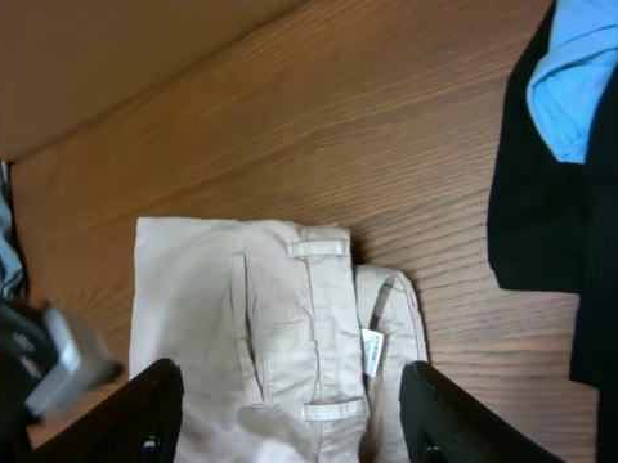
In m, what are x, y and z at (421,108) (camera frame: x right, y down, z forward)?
(0.102, -0.111, 0.382)

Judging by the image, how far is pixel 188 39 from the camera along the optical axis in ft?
1.578

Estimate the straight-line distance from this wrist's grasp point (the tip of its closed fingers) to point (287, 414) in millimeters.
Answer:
300

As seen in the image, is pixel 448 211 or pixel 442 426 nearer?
pixel 442 426

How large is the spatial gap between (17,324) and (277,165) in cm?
28.2

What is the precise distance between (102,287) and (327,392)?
358mm

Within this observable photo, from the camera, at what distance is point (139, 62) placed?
50.4cm

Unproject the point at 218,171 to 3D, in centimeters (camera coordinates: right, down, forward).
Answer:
(-10.6, -7.0, 48.2)

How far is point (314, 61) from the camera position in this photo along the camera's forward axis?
0.442 metres

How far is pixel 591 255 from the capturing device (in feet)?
0.949

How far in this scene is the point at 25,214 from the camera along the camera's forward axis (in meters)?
0.663

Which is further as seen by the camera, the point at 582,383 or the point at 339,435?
the point at 339,435

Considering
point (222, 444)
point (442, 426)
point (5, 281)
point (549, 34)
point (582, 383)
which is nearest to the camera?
point (442, 426)

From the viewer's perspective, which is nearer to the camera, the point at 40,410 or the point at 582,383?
the point at 40,410

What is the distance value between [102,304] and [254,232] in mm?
279

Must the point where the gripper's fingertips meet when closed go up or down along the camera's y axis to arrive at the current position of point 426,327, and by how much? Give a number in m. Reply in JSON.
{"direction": "down", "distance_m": 0.046}

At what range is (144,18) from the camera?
1.415 ft

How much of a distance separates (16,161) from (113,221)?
305 mm

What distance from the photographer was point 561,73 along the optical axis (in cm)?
32.0

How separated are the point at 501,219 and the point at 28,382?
1.095 feet

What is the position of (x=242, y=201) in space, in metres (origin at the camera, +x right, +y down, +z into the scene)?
(-0.074, -0.034, 0.460)

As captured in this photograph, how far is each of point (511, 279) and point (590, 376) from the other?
0.080m

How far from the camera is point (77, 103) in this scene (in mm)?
562

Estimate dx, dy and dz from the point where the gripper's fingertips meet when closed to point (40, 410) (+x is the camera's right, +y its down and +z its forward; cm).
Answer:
(-14.4, 6.5, 12.8)

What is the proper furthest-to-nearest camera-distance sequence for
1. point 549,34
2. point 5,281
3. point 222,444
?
point 5,281
point 222,444
point 549,34

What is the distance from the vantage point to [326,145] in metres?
0.422

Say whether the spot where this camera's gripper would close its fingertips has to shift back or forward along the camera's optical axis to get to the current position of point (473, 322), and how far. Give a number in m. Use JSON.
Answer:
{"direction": "forward", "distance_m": 0.243}
